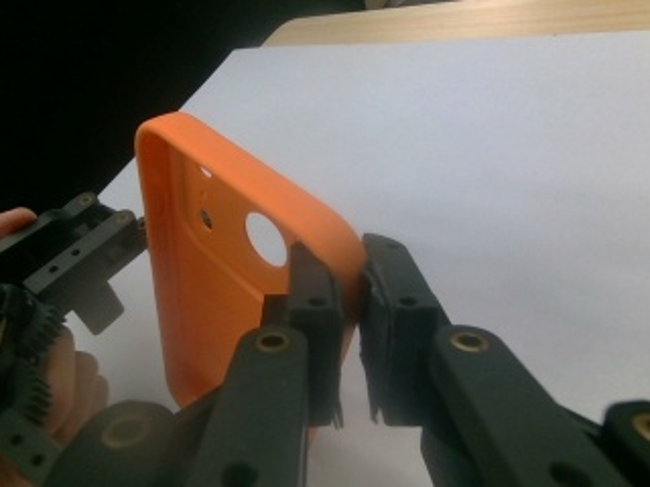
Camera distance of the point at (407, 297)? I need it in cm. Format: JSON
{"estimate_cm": 7.9}

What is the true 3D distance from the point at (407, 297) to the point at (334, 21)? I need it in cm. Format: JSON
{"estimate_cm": 56.6}

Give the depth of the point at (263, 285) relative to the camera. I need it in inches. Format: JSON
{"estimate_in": 5.6}

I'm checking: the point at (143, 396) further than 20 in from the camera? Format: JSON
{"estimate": false}

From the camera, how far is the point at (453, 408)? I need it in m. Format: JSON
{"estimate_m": 0.061}

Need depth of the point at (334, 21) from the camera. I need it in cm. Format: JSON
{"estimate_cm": 56.3}

